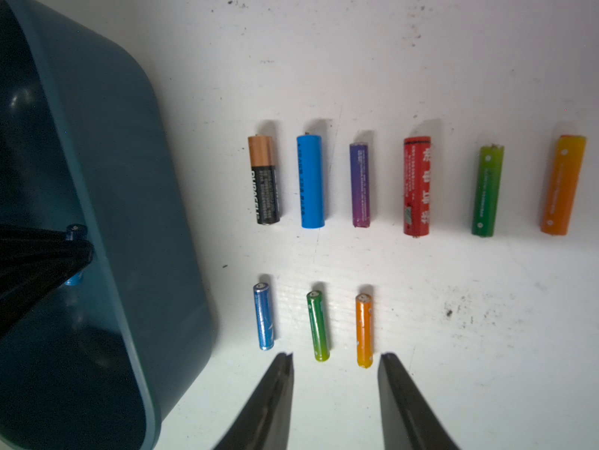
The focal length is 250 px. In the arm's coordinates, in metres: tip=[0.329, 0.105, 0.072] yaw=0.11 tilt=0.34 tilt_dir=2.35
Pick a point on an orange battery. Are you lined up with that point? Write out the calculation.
Orange battery: pixel (572, 144)
Spot straight below the gripper: (353, 288)
Gap right in the picture ≈ 0.099 m
Gap up in the picture ≈ 0.080 m
Picture right, in the arm's axes = (cos(yaw), sin(yaw)) = (cos(0.11), sin(0.11)) = (0.994, 0.110)
Picture up, in the arm's axes = (-sin(yaw), cos(yaw)) = (-0.110, 0.994)
Move = gap right · picture right + gap up · picture up = 0.099 · (0.994, 0.110) + 0.080 · (-0.110, 0.994) = (0.090, 0.090) m
Goal = tip + move = (0.329, 0.105) + (0.090, 0.090) = (0.419, 0.195) m
Length of the move = √(0.090² + 0.090²) = 0.127 m
Lined up (within 0.02 m)? 0.127 ≥ 0.02, so no
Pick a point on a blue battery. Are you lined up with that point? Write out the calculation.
Blue battery: pixel (307, 143)
Spot straight below the gripper: (353, 288)
Gap right in the picture ≈ -0.024 m
Gap up in the picture ≈ 0.082 m
Picture right, in the arm's axes = (cos(yaw), sin(yaw)) = (cos(0.11), sin(0.11)) = (0.994, 0.110)
Picture up, in the arm's axes = (-sin(yaw), cos(yaw)) = (-0.110, 0.994)
Move = gap right · picture right + gap up · picture up = -0.024 · (0.994, 0.110) + 0.082 · (-0.110, 0.994) = (-0.033, 0.079) m
Goal = tip + move = (0.329, 0.105) + (-0.033, 0.079) = (0.296, 0.184) m
Length of the move = √((-0.033)² + 0.079²) = 0.086 m
Lined up (within 0.02 m)? 0.086 ≥ 0.02, so no
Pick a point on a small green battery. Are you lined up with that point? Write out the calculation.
Small green battery: pixel (492, 152)
Spot straight below the gripper: (353, 288)
Gap right in the picture ≈ 0.067 m
Gap up in the picture ≈ 0.077 m
Picture right, in the arm's axes = (cos(yaw), sin(yaw)) = (cos(0.11), sin(0.11)) = (0.994, 0.110)
Picture up, in the arm's axes = (-sin(yaw), cos(yaw)) = (-0.110, 0.994)
Move = gap right · picture right + gap up · picture up = 0.067 · (0.994, 0.110) + 0.077 · (-0.110, 0.994) = (0.058, 0.084) m
Goal = tip + move = (0.329, 0.105) + (0.058, 0.084) = (0.387, 0.189) m
Length of the move = √(0.058² + 0.084²) = 0.102 m
Lined up (within 0.02 m)? 0.102 ≥ 0.02, so no
